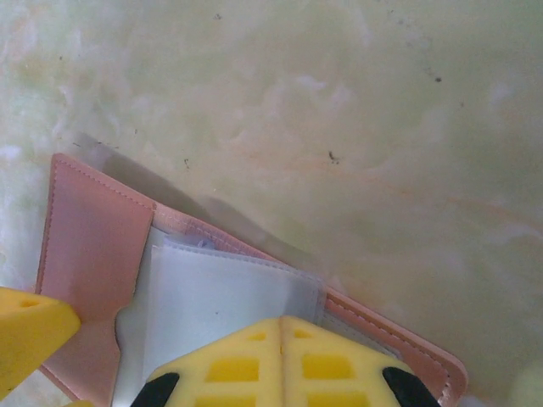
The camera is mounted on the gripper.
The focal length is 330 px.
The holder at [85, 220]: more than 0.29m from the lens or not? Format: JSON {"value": false}
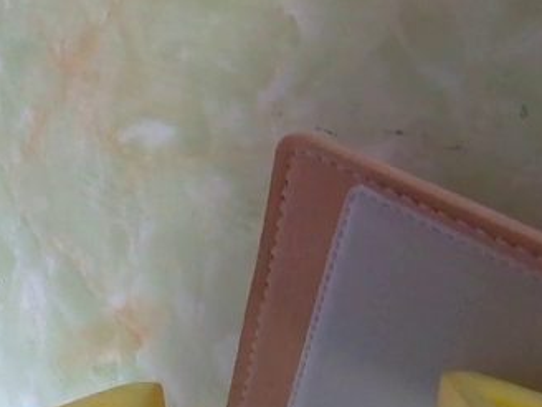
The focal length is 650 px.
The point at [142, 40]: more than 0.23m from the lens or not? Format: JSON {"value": false}
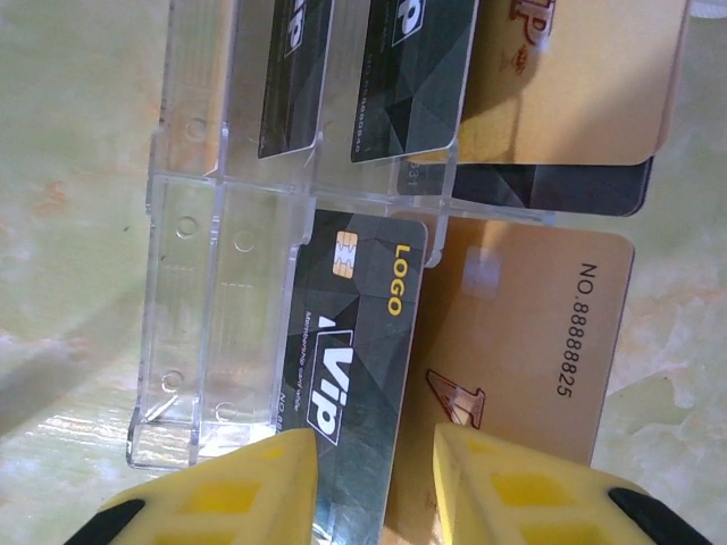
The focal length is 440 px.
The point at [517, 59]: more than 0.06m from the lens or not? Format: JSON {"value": true}
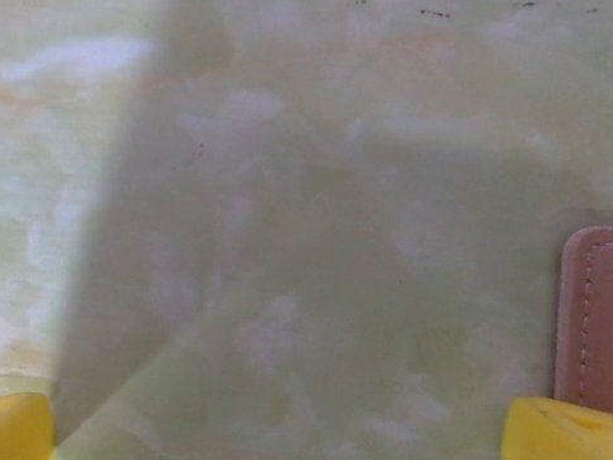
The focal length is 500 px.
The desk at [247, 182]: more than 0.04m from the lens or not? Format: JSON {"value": true}
